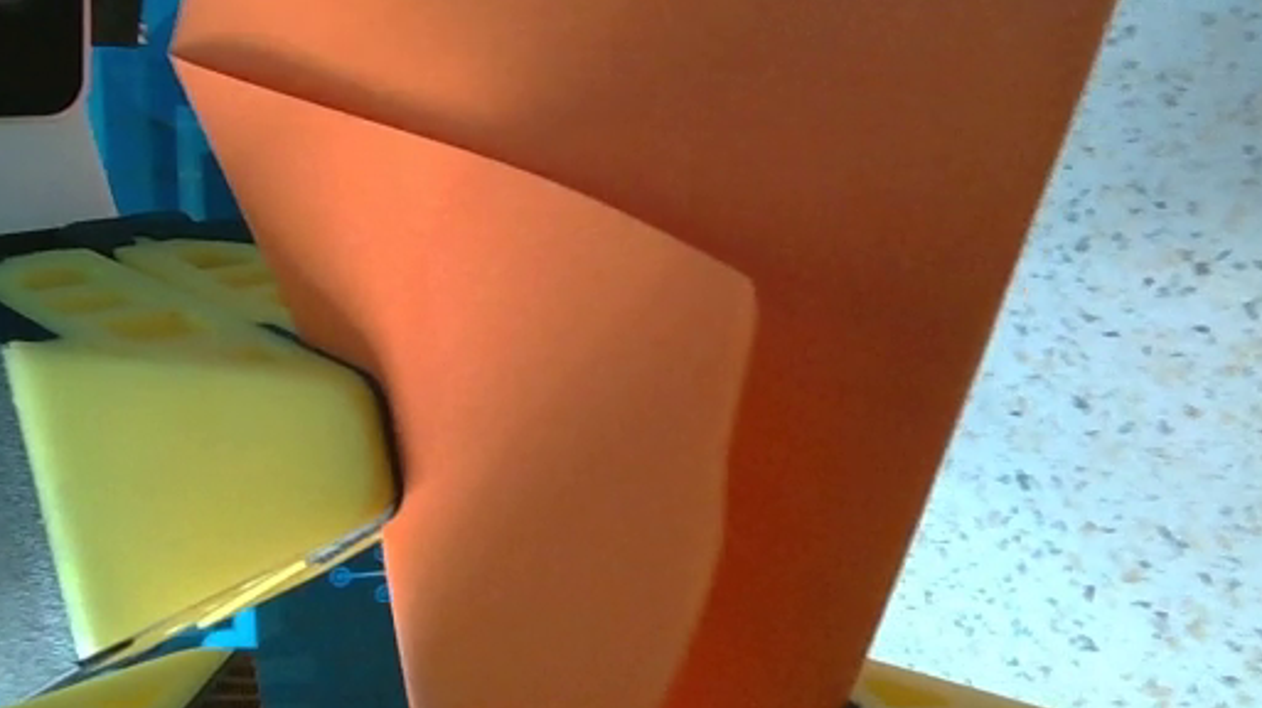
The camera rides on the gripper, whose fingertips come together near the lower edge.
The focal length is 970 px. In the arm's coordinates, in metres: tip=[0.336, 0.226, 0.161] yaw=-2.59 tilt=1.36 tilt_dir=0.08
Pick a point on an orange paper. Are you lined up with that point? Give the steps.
Orange paper: pixel (594, 45)
Where the gripper would land, going straight down: (510, 694)
Offset right in the picture ≈ 0.017 m
Offset up in the picture ≈ 0.058 m
Picture right, in the arm's axes = (cos(yaw), sin(yaw)) = (cos(-2.59), sin(-2.59)) = (-0.852, -0.524)
Picture up, in the arm's axes = (-sin(yaw), cos(yaw)) = (0.524, -0.852)
Move = offset right × picture right + offset up × picture up = 0.017 × (-0.852, -0.524) + 0.058 × (0.524, -0.852) = (0.016, -0.058) m
Goal = tip + move = (0.336, 0.226) + (0.016, -0.058) = (0.352, 0.168) m
Distance to move = √(0.016² + (-0.058)²) = 0.060 m
Lined up (within 0.02 m)? 0.060 ≥ 0.02, so no
